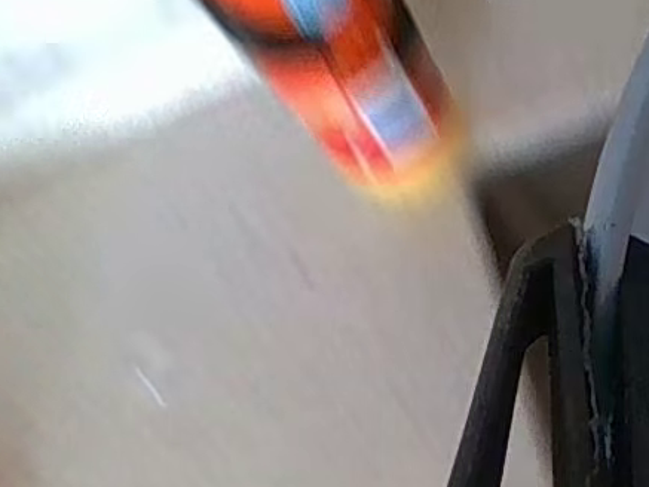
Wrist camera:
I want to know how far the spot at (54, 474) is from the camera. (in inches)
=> Its depth is about 16 in.
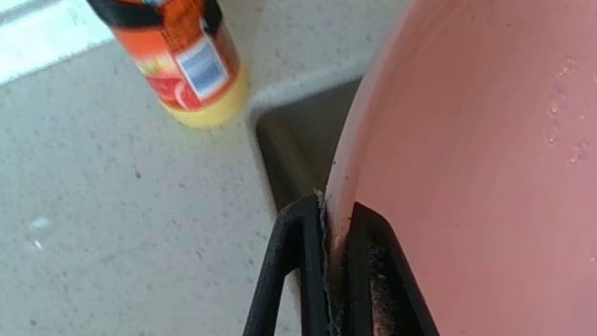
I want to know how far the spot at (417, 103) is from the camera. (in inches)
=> Its depth is about 6 in.
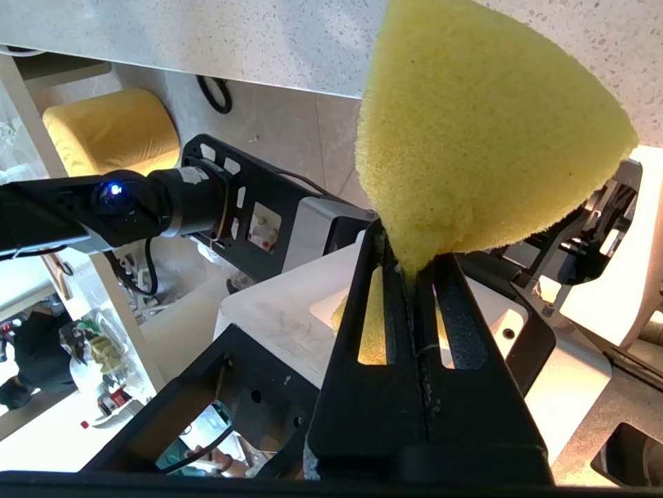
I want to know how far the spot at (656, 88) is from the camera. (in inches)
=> Its depth is about 10 in.
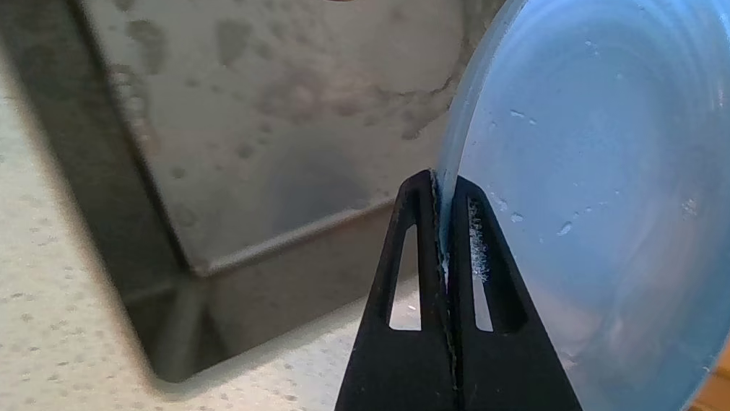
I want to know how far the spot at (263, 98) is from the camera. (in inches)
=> Its depth is about 17 in.
